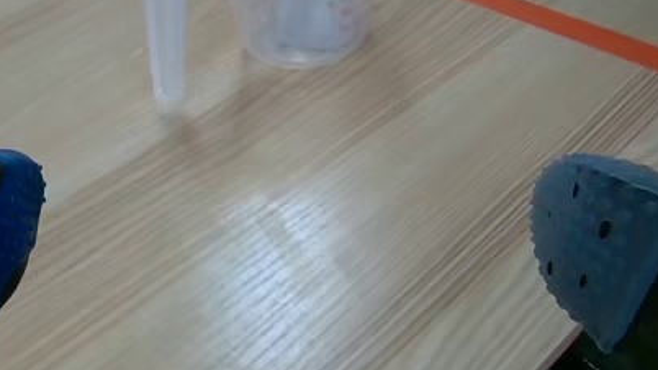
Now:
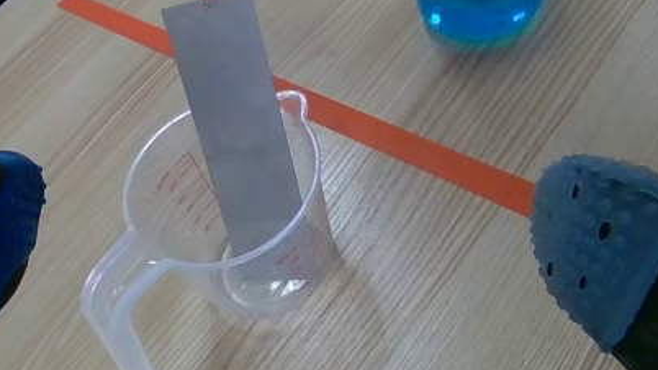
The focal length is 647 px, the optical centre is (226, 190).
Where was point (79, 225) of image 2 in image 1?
[128, 7]
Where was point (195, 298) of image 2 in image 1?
[230, 59]
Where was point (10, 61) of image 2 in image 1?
out of view
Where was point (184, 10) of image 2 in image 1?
out of view
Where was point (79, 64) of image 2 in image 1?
out of view
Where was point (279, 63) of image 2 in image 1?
out of view
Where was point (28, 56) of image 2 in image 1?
out of view
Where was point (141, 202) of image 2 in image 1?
out of view
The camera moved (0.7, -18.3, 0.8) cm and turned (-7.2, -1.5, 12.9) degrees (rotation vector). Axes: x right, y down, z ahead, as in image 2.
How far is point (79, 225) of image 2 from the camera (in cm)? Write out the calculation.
Same point in image 1: (128, 7)
Lens distortion: small
Corrected for the turn = (128, 7) rotated by (7.2, 1.5, -12.9) degrees = (92, -57)
Disparity in y = -57 − 225 = -282 px
Pixels from centre = -57 − 190 = -247 px
Depth = (focal length × move down − pixels from centre × move ahead) / disparity = (647 × (-18.3) − (-247) × 0.8) / (-282) = (-11840.1 − (-197.6)) / (-282) = -11642.5 / (-282) = 41.3 cm
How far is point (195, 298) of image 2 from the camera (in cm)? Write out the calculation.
Same point in image 1: (230, 59)
Lens distortion: small
Corrected for the turn = (230, 59) rotated by (7.2, 1.5, -12.9) degrees = (208, -27)
Disparity in y = -27 − 298 = -325 px
Pixels from centre = -27 − 190 = -217 px
Depth = (focal length × move down − pixels from centre × move ahead) / disparity = (647 × (-18.3) − (-217) × 0.8) / (-325) = (-11840.1 − (-173.6)) / (-325) = -11666.5 / (-325) = 35.9 cm
